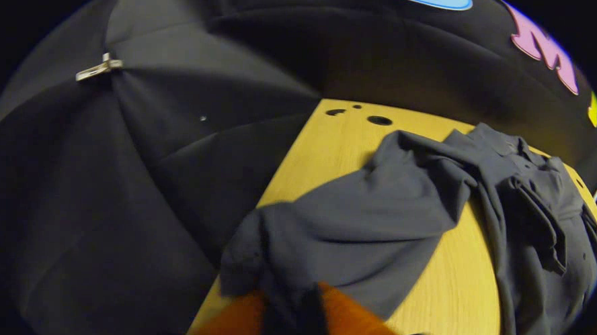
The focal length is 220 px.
Operator: Could you estimate how far point (135, 211) is from the camera? Answer in centimeters. Just the number.
Robot: 34.2
Operator: Could you estimate how far point (246, 51) is from the camera? Answer in centimeters. Just the number.
Robot: 42.6
Operator: Could you estimate how far point (273, 230) is from the camera? Answer in centimeters. Just the number.
Robot: 17.0
Operator: Could you estimate how far point (374, 76) is from the camera? Answer in centimeters. Just the number.
Robot: 45.6
Operator: Could you estimate how far point (429, 282) is from the camera? Answer in centimeters. Just the number.
Robot: 12.8
Operator: Could you estimate how far point (469, 129) is from the camera? Answer in centimeters. Just the number.
Robot: 41.6
